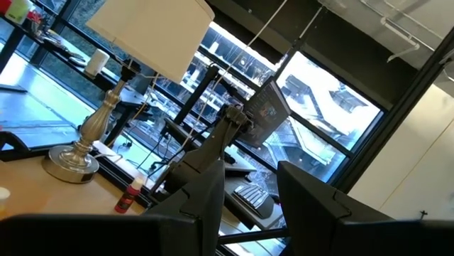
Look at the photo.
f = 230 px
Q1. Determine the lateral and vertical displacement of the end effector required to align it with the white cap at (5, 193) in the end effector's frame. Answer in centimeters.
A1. Left 34.5 centimeters, down 14.9 centimeters.

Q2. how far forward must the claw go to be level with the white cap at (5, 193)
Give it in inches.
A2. 7.5 inches.

